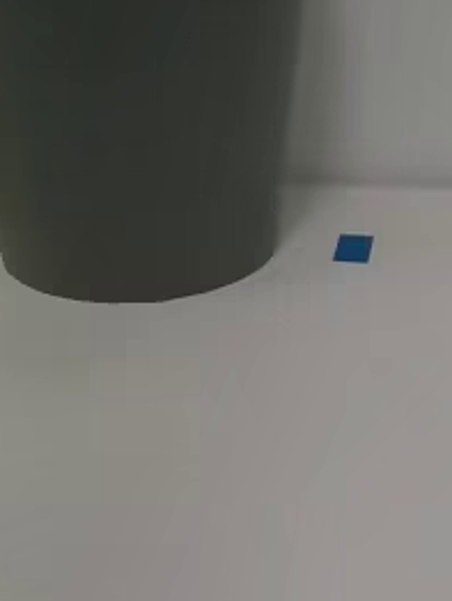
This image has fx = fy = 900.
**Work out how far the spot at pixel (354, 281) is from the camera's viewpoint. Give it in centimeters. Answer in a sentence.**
The spot at pixel (354, 281) lies at roughly 47 centimeters from the camera.

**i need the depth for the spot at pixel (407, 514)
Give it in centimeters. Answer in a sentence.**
The spot at pixel (407, 514) is at a depth of 30 centimeters.

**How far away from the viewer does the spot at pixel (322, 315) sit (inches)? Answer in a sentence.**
From the lens, the spot at pixel (322, 315) is about 17 inches away.

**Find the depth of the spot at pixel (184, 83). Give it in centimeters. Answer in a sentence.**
In this image, the depth of the spot at pixel (184, 83) is roughly 40 centimeters.

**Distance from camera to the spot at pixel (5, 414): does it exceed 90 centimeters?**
Nope

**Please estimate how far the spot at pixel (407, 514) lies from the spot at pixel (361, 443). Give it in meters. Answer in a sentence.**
The segment joining the spot at pixel (407, 514) and the spot at pixel (361, 443) has a length of 0.04 meters.

